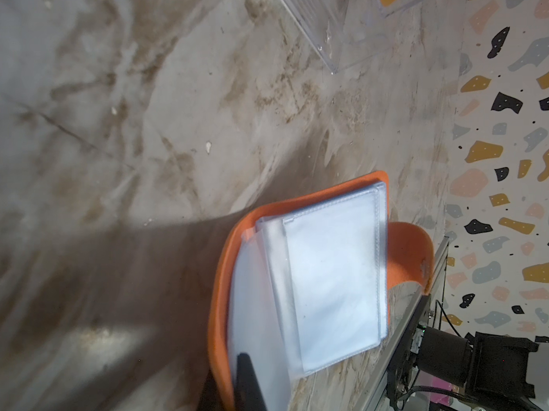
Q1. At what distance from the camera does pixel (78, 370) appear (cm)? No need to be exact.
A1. 7 cm

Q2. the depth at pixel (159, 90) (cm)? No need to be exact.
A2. 8 cm

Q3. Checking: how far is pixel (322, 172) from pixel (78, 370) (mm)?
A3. 156 mm

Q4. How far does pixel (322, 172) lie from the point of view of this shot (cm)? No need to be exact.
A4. 18 cm

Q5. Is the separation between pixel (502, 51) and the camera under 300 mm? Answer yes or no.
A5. no

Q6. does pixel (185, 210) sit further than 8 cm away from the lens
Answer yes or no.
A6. yes

